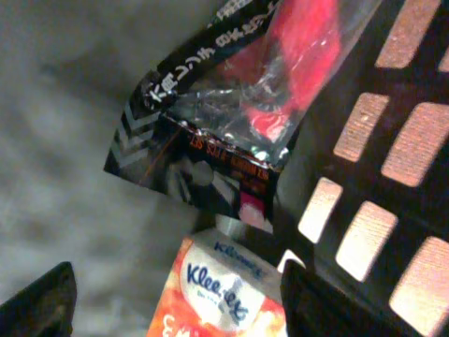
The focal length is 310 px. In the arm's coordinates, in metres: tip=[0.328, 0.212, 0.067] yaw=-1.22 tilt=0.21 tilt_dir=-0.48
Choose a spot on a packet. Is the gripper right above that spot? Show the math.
Packet: pixel (220, 300)
Where the gripper would land: (162, 210)
Offset right in the image ≈ 0.018 m
Offset up in the image ≈ -0.023 m
Image right, in the arm's axes = (cos(yaw), sin(yaw)) = (cos(-1.22), sin(-1.22)) = (0.344, -0.939)
Image up, in the arm's axes = (-sin(yaw), cos(yaw)) = (0.939, 0.344)
Move = offset right × image right + offset up × image up = 0.018 × (0.344, -0.939) + (-0.023) × (0.939, 0.344) = (-0.015, -0.025) m
New position = tip + move = (0.328, 0.212) + (-0.015, -0.025) = (0.313, 0.187) m
Distance to move = √((-0.015)² + (-0.025)²) = 0.029 m
Lined up (within 0.02 m)? 0.029 ≥ 0.02, so no
